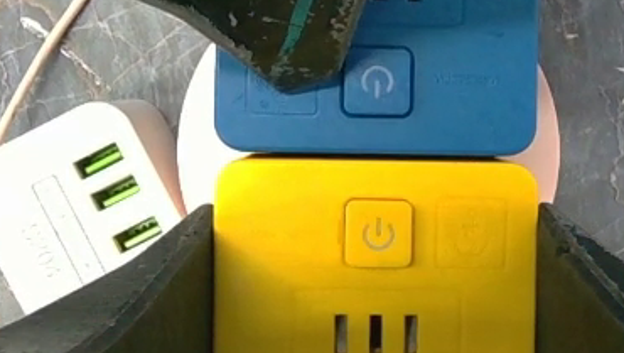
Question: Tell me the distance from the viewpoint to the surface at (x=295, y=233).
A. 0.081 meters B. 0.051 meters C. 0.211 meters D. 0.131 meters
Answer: D.

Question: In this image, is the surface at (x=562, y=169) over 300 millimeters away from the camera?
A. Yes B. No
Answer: B.

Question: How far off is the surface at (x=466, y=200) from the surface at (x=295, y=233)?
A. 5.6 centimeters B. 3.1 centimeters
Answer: B.

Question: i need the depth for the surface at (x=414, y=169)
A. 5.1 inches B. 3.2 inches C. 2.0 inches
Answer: A.

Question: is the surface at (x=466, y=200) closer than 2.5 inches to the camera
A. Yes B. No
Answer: B.

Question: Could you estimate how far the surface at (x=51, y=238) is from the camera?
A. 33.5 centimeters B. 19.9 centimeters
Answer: B.

